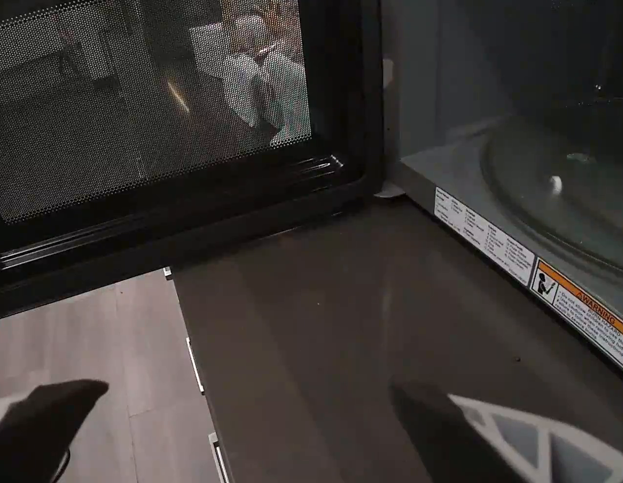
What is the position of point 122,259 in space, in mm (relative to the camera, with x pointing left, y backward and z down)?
(163, -397, 14)

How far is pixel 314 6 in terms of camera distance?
375 mm

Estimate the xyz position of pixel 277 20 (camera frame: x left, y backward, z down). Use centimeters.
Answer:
(2.4, -36.9, -17.4)

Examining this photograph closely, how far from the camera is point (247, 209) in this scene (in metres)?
0.428

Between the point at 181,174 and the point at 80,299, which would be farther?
the point at 80,299

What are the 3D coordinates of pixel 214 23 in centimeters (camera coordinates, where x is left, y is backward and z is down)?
(7.0, -35.1, -16.6)

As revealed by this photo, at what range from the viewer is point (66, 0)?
0.297 m

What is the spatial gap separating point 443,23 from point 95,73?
11.54 inches

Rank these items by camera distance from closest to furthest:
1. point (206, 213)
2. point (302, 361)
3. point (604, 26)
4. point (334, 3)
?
point (302, 361) < point (334, 3) < point (206, 213) < point (604, 26)

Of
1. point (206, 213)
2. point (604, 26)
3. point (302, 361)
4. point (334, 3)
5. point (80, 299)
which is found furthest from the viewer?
point (80, 299)

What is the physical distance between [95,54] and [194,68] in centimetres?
7.5

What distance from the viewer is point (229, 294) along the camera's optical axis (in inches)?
15.38

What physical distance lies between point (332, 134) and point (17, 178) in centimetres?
27.1

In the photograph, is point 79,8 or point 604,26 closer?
point 79,8

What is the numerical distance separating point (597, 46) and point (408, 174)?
26.7 cm

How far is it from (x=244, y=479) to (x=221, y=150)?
0.265m

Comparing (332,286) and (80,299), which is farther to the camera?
(80,299)

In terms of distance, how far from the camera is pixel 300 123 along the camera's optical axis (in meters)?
0.424

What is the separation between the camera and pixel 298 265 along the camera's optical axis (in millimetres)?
414

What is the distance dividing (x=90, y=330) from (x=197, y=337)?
1.474 meters

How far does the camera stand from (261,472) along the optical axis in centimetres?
25.8

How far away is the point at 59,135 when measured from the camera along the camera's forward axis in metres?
0.341

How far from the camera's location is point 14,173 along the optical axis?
1.108ft
